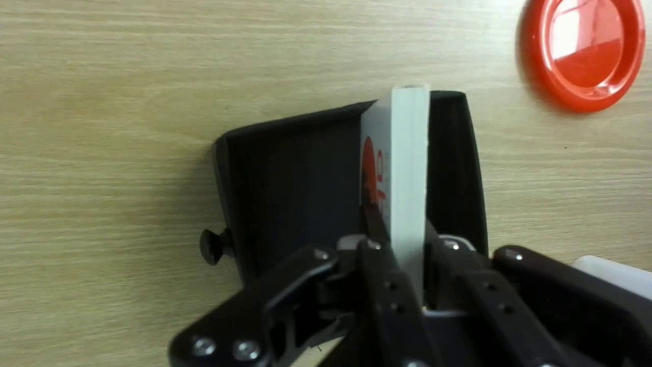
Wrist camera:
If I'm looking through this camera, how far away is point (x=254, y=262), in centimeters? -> About 26.9 cm
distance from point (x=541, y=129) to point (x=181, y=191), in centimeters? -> About 32.1 cm
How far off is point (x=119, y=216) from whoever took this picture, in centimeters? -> About 25.1 cm
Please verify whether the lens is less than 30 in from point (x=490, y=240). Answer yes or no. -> Yes
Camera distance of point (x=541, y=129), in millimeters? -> About 351 mm
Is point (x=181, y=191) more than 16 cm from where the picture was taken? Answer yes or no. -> Yes
